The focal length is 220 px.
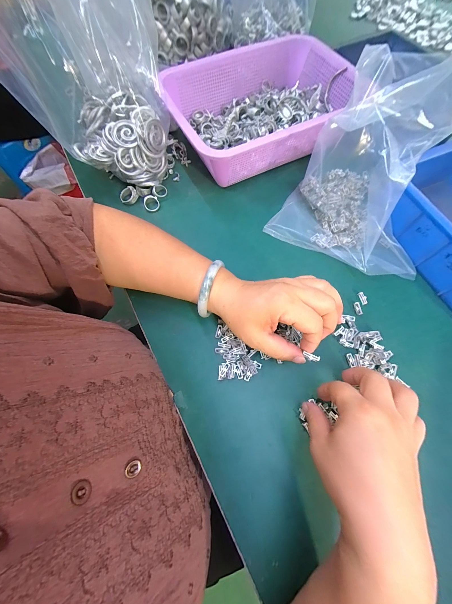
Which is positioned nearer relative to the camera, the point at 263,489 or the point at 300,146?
the point at 263,489

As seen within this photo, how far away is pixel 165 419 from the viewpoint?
22.2 cm

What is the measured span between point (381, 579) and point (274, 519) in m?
0.112

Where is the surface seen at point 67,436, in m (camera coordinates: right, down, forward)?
(-0.112, 0.095, 0.156)

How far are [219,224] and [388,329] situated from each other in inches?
10.78

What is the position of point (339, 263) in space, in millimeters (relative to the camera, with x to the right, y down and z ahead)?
(162, -55, 314)

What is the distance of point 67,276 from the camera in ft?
0.714

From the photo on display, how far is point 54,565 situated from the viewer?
125 mm

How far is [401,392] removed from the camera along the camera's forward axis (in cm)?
19.3

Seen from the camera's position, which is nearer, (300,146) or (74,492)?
(74,492)

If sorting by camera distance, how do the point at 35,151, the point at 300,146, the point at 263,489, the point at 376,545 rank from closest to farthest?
the point at 376,545 → the point at 263,489 → the point at 300,146 → the point at 35,151

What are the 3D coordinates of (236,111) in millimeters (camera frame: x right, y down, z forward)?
(18, -335, 385)

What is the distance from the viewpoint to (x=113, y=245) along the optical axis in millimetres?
244

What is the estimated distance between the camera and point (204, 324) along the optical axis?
28.3 cm

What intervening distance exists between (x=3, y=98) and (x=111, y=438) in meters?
0.929

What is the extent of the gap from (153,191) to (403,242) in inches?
14.90

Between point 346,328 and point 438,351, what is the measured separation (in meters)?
0.116

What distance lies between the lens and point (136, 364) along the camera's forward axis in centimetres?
22.4

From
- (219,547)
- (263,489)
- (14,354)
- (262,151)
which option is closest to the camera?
(14,354)

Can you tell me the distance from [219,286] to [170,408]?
0.463 feet

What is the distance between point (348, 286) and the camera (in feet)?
0.989

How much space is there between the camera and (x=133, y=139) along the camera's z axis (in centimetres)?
30.6
